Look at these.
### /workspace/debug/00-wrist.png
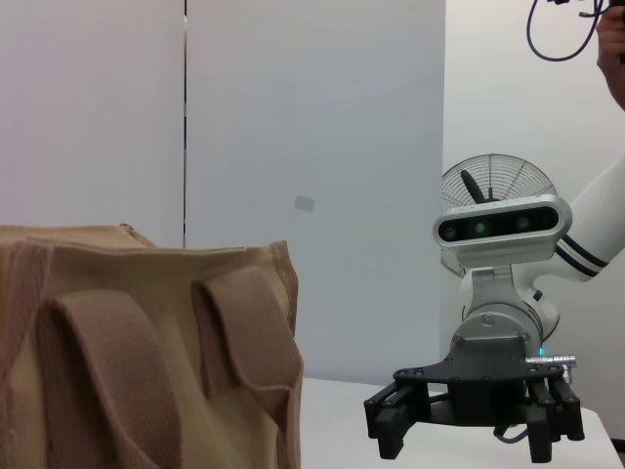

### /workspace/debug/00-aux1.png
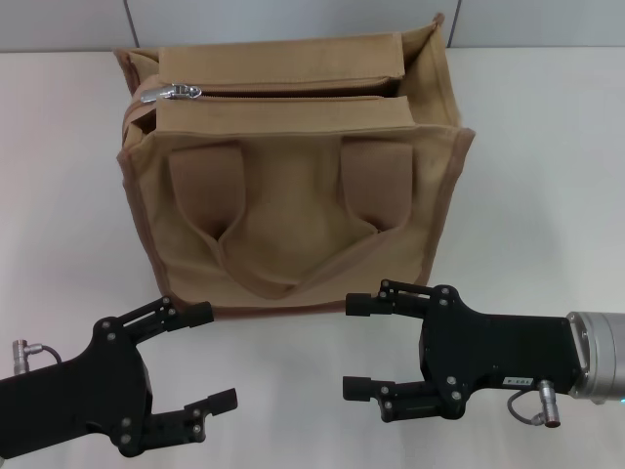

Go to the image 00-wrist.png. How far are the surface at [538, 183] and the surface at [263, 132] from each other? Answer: 1749mm
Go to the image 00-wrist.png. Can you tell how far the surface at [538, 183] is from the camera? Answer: 2375mm
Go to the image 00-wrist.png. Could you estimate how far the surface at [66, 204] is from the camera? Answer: 692mm
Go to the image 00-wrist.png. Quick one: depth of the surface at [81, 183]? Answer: 719mm
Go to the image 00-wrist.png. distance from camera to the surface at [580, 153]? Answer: 2134mm
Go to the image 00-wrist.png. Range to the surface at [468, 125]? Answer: 2226mm
